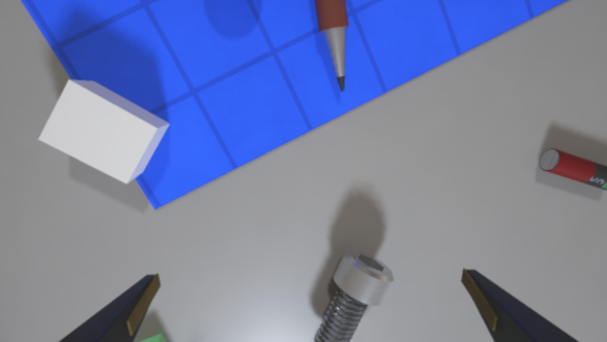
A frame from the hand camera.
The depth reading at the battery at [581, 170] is 0.211 m.
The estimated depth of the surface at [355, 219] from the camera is 0.213 m.
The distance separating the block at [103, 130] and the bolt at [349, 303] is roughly 0.154 m.
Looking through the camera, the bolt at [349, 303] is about 0.200 m away.
